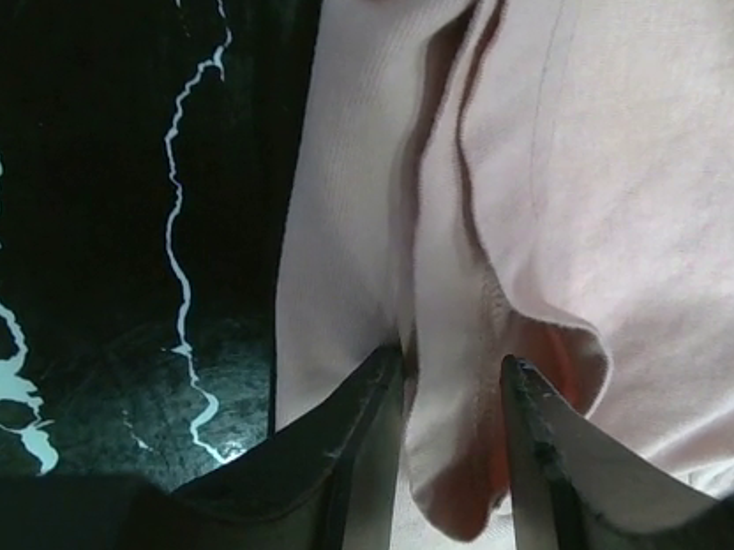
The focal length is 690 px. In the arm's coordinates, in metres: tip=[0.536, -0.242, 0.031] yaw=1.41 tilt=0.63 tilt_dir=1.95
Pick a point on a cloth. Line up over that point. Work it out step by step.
Cloth: pixel (644, 103)
Going straight down, the gripper lands at: (452, 367)
Error right in the picture ≈ 0.044 m
Error up in the picture ≈ 0.052 m
Picture right, in the arm's axes = (cos(yaw), sin(yaw)) = (cos(1.41), sin(1.41)) = (0.160, 0.987)
Picture up, in the arm's axes = (-sin(yaw), cos(yaw)) = (-0.987, 0.160)
Move = error right × picture right + error up × picture up = 0.044 × (0.160, 0.987) + 0.052 × (-0.987, 0.160) = (-0.044, 0.052) m
Target = tip + move = (0.536, -0.242) + (-0.044, 0.052) = (0.492, -0.190) m
Distance to move = √((-0.044)² + 0.052²) = 0.068 m
Lined up already (within 0.02 m)? 0.068 ≥ 0.02, so no
